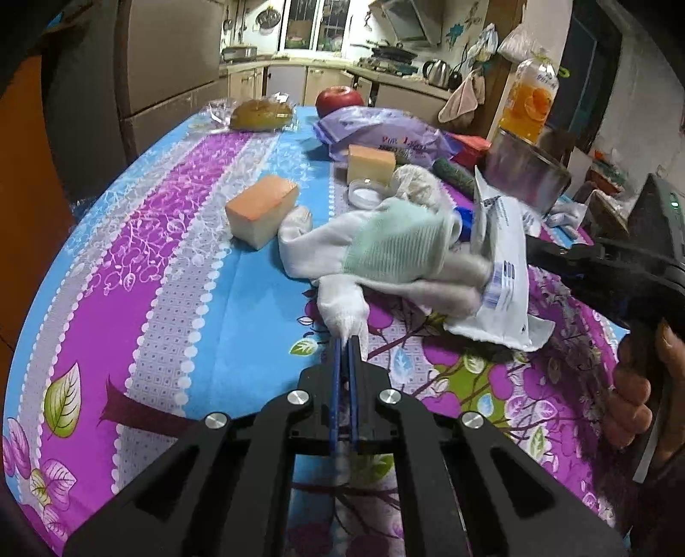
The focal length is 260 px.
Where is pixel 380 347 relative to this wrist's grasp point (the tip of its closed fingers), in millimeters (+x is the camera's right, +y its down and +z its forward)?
(20, 1, 10)

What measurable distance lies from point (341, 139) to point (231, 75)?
4.565 feet

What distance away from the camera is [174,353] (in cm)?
11.6

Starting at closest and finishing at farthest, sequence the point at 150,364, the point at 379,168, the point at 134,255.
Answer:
1. the point at 150,364
2. the point at 134,255
3. the point at 379,168

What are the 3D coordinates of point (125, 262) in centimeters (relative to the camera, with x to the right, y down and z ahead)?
(-16.5, -1.5, 14.5)

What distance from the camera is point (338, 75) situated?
205.6 centimetres

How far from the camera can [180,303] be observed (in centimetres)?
13.6

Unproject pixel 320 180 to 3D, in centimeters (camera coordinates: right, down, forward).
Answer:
(-2.5, -10.3, 24.8)

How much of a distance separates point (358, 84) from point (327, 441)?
1.826 metres

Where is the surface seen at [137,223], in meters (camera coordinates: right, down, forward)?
(-0.183, -0.053, 0.173)

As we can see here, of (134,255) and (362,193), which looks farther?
(362,193)

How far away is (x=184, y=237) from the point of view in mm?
170

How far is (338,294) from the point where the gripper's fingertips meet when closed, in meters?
0.031

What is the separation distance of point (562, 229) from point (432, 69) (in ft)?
5.125

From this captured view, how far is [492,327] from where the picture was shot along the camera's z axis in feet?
0.436

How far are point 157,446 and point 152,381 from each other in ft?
0.116

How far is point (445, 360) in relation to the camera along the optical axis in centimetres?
14.1

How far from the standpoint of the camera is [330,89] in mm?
347

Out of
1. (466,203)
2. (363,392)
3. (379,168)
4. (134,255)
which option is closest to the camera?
(363,392)

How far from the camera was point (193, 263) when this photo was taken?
0.156m

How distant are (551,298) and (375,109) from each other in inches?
12.08

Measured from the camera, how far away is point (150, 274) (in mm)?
145

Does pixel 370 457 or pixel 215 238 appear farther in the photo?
pixel 215 238

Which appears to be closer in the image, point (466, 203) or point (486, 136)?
point (466, 203)

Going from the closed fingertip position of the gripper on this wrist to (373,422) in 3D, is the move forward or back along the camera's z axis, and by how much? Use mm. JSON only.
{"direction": "back", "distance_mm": 59}

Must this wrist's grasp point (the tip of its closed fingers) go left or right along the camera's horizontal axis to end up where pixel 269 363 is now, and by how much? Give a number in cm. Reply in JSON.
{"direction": "left", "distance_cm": 3.8}

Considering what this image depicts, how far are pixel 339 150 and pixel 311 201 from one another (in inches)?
3.70
